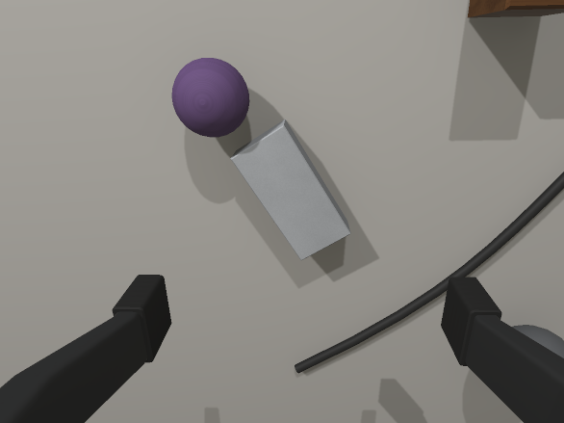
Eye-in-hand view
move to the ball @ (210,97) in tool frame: 0.046 m to the left / 0.065 m up / 0.074 m forward
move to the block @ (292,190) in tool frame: 0.008 m to the left / 0.013 m up / 0.092 m forward
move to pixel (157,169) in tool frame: 0.092 m to the left / 0.019 m up / 0.113 m forward
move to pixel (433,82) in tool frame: 0.071 m to the right / 0.069 m up / 0.115 m forward
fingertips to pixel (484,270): 0.176 m
